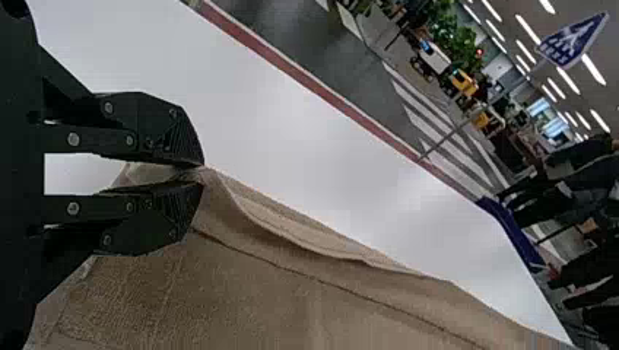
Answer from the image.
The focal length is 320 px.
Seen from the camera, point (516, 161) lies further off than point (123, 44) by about 24 ft.
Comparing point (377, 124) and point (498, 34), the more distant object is point (498, 34).
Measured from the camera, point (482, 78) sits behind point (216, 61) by 23 ft.
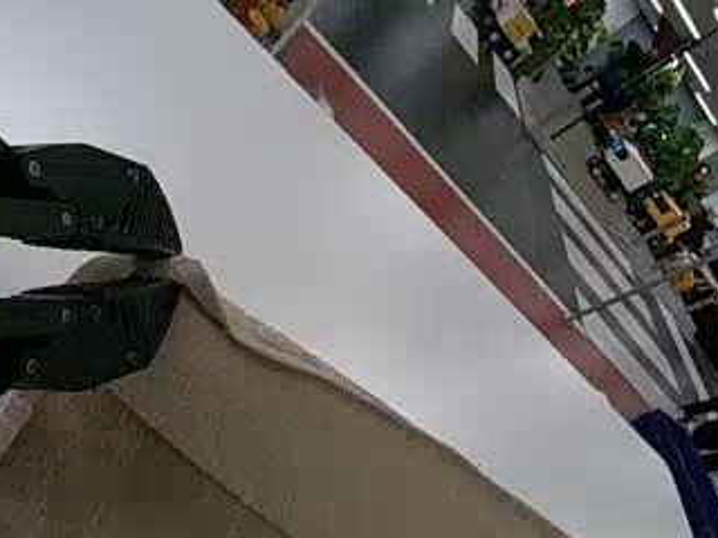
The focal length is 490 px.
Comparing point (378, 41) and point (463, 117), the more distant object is point (463, 117).
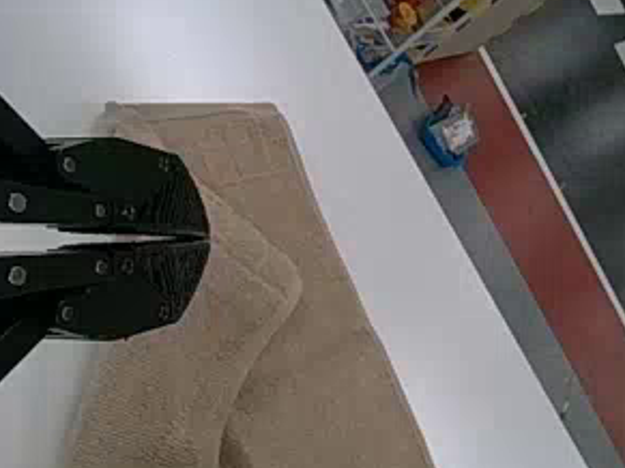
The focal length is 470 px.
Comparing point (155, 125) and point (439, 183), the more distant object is point (439, 183).
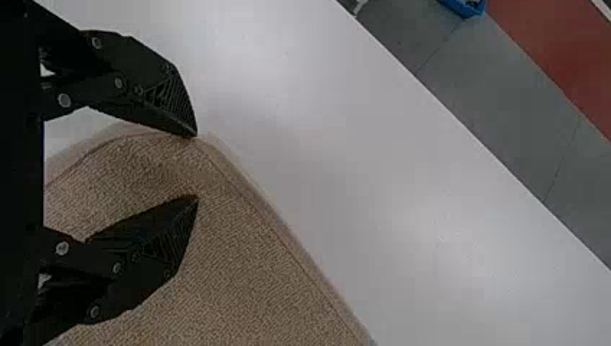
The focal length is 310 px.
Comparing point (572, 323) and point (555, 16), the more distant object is point (555, 16).
